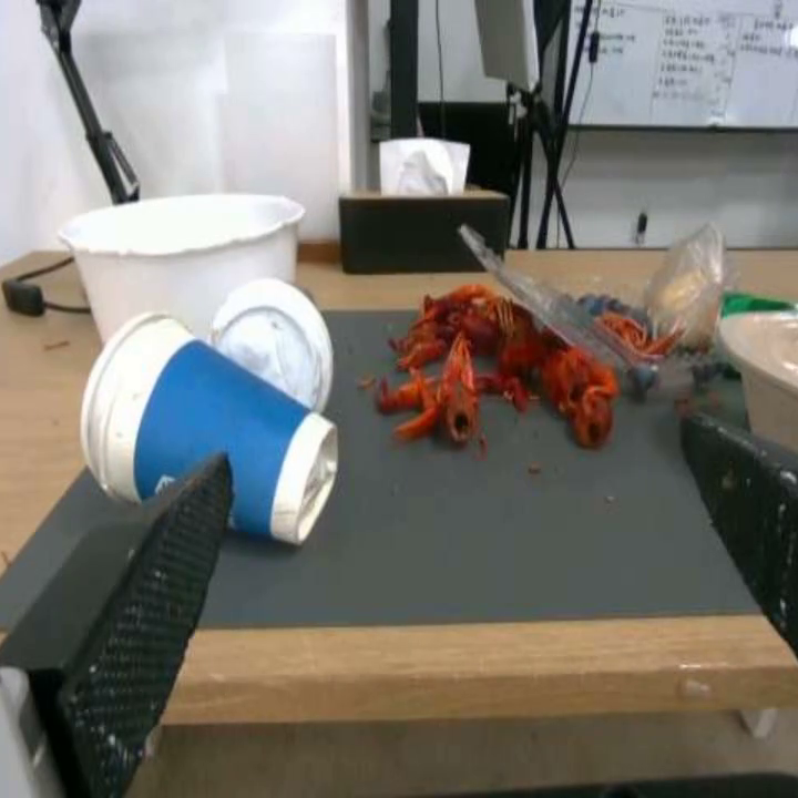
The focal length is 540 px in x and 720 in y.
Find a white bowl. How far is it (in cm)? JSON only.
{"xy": [170, 256], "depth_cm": 43.6}
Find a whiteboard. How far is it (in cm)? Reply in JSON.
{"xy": [683, 62], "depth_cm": 236.1}
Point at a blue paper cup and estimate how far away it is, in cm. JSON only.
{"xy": [165, 402], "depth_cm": 29.4}
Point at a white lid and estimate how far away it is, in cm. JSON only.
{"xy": [269, 328], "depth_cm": 35.8}
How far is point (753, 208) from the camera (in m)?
2.812
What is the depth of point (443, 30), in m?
2.460
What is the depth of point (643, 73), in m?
2.364
